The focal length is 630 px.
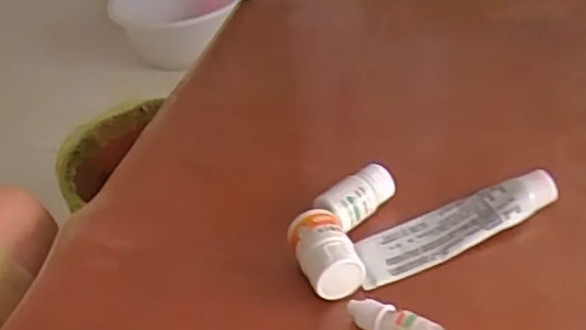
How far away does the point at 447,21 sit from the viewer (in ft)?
2.26

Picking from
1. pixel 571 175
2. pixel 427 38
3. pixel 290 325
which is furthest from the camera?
pixel 427 38

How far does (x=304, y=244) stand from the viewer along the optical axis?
376 mm

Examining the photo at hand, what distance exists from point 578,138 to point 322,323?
233 mm

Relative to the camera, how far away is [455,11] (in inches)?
26.48

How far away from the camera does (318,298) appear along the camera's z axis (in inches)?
14.75

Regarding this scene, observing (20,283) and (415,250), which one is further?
(20,283)

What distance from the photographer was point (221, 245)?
419 mm

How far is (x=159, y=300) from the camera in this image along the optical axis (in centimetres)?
39.7

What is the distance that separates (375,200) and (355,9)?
0.35 meters

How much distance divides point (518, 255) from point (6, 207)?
0.37 m

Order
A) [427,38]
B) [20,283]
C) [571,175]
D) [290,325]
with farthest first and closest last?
1. [427,38]
2. [20,283]
3. [571,175]
4. [290,325]

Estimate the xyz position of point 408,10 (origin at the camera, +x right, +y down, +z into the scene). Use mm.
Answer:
(125, -167, 676)

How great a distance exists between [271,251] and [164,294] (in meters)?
0.07

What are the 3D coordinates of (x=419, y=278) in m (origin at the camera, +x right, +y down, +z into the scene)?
(0.076, 0.068, 0.382)

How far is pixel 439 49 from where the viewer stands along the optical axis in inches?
28.73

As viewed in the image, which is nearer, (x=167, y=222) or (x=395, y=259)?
(x=395, y=259)

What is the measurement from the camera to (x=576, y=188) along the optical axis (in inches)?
16.35

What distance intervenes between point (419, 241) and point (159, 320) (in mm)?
167

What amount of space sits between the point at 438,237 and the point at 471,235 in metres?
0.02

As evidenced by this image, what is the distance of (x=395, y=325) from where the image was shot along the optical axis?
33.4 centimetres

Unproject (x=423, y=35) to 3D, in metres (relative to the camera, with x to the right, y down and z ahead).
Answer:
(0.150, -0.148, 0.717)

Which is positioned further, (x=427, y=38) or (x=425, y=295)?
(x=427, y=38)
